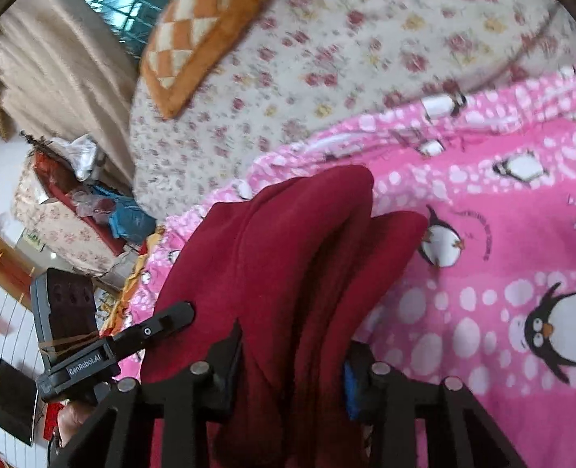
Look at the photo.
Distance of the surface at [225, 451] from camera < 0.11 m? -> Yes
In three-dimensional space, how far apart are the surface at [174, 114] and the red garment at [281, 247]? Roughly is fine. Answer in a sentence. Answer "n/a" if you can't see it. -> The Euclidean distance from the surface at [174, 114] to the red garment at [281, 247] measures 0.56 m.
